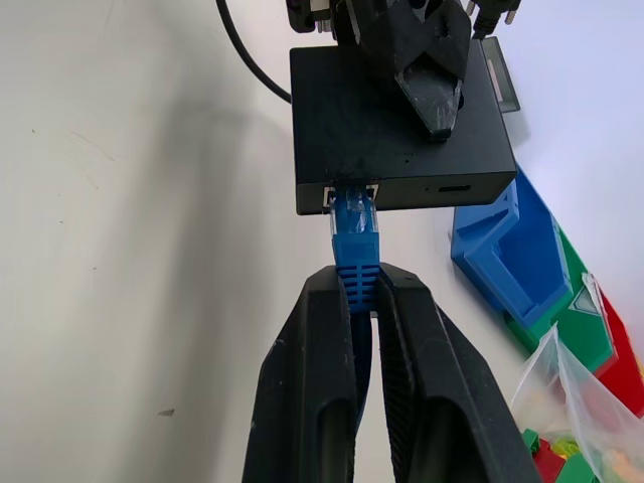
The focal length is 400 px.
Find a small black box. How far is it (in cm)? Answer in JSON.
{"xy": [358, 136], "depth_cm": 10.4}
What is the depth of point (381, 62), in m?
0.104
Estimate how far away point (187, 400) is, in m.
0.156
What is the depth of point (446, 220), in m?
0.448
